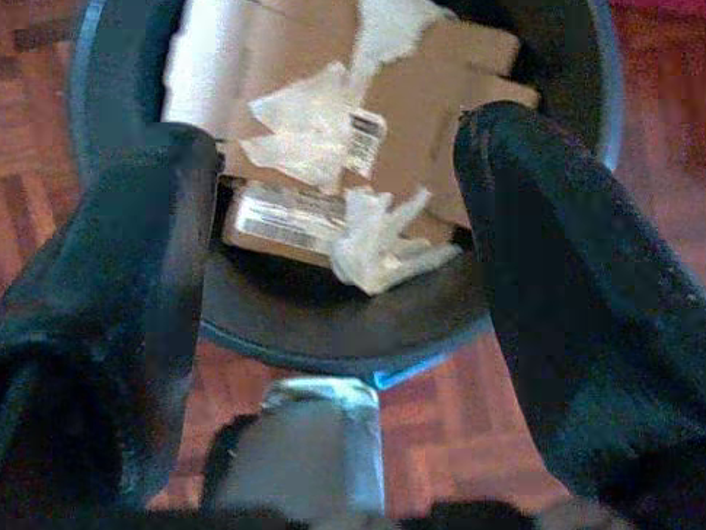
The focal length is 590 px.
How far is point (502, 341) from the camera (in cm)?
8.4
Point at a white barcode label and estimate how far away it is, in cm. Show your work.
Location: (369, 127)
Opposite edges: (362, 176), (369, 112)
Span in the image = √((369 − 362)² + (176 − 112)²) = 64 px
Actual span ≈ 4.8 cm
Depth = focal length × actual span / span in the image = 590 × 4.8 / 64 = 44.2 cm
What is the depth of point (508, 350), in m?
0.082
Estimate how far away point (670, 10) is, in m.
0.517
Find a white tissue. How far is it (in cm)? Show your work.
Location: (371, 258)
Opposite edges: (365, 188), (405, 279)
Span in the image = √((405 − 365)² + (279 − 188)²) = 99 px
Actual span ≈ 7.1 cm
Depth = focal length × actual span / span in the image = 590 × 7.1 / 99 = 42.3 cm
